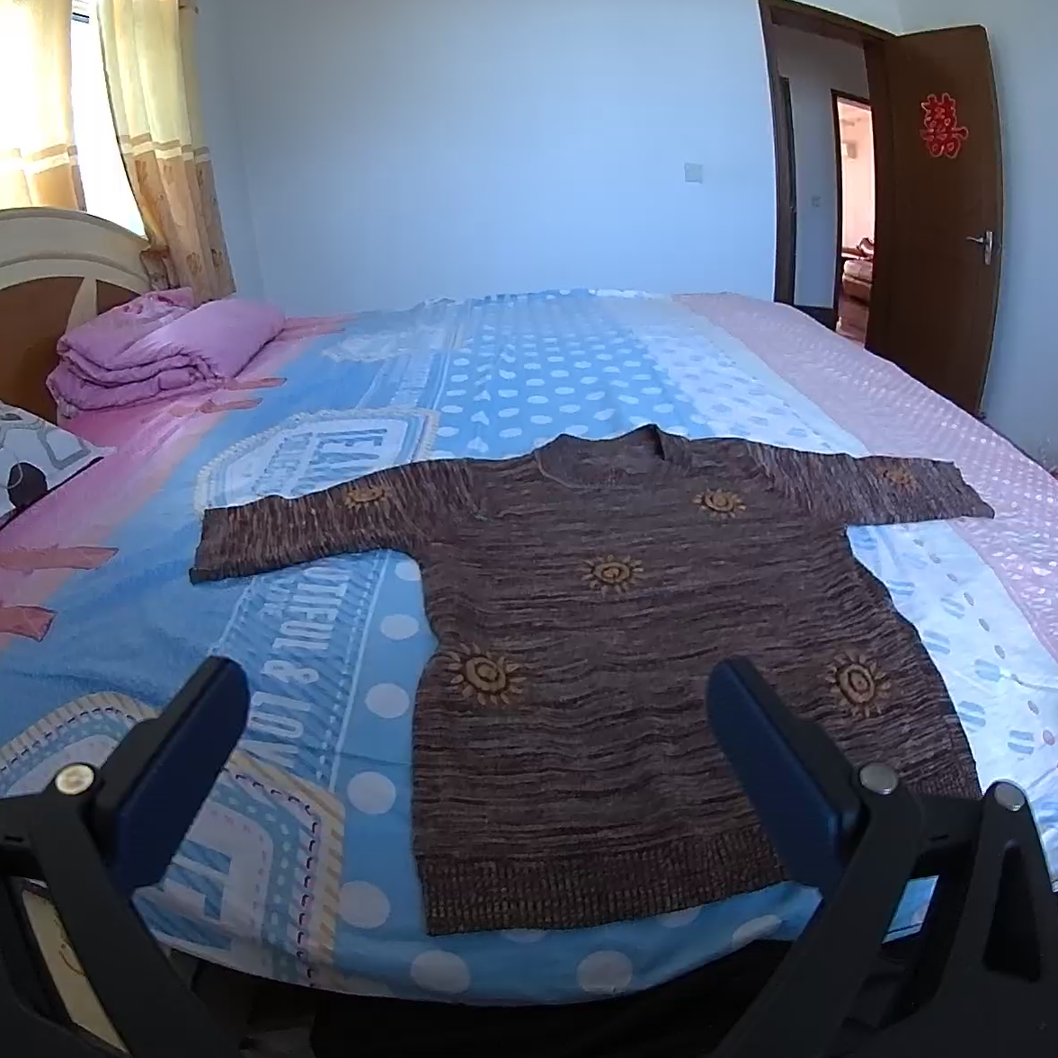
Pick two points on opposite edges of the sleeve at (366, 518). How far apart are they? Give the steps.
Real size ≈ 29.7 cm
Edges: (195, 557), (471, 495)
Size in the image = √((471 - 195)² + (557 - 495)²) = 283 px
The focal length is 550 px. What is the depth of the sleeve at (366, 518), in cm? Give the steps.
Distance from the camera = focal length × real size / size in the image = 550 × 29.7 / 283 = 57.7 cm
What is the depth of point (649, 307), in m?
1.322
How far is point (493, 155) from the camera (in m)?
2.056
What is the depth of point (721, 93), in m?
1.790
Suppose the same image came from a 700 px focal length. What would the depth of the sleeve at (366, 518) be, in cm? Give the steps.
Distance from the camera = focal length × real size / size in the image = 700 × 29.7 / 283 = 73.5 cm
